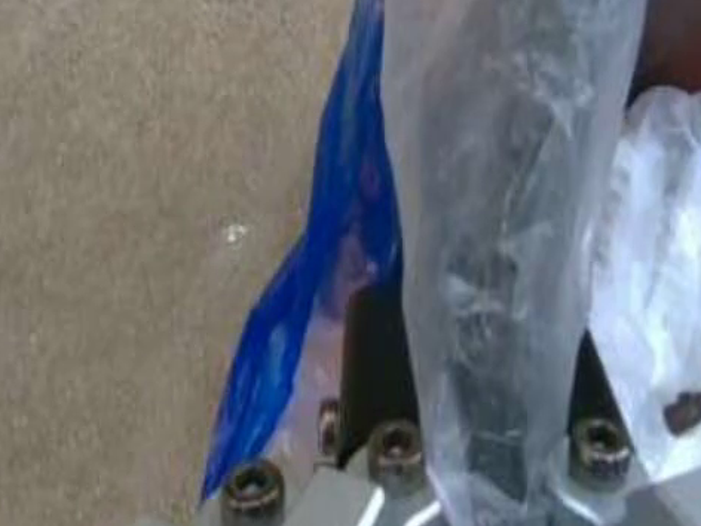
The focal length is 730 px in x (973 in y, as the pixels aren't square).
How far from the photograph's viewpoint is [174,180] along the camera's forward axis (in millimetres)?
412

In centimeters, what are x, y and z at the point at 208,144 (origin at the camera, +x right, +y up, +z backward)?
(-8.0, 5.1, -41.9)

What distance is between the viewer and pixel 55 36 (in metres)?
0.412

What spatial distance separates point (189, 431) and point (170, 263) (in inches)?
2.76

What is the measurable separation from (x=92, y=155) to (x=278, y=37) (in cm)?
11.8

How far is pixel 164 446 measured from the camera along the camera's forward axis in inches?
15.46

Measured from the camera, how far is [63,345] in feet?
1.280

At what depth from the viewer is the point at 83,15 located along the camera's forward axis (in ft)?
1.365

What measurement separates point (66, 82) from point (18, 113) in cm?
2.8

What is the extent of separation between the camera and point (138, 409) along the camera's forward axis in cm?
39.3

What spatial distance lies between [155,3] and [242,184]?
0.094m

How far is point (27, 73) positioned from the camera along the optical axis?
406 millimetres

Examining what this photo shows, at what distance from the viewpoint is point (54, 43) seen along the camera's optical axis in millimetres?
411

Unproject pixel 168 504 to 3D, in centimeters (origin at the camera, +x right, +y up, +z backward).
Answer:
(-9.7, -9.7, -39.1)

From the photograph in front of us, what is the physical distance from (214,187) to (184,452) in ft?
0.365

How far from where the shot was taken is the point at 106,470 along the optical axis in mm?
385

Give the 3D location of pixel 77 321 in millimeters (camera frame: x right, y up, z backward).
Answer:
(-145, -24, -393)
